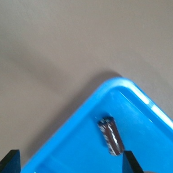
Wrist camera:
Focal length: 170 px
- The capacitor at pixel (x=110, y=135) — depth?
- 28.3cm
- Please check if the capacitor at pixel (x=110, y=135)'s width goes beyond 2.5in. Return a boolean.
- false
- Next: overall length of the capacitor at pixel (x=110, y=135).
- 6.7cm
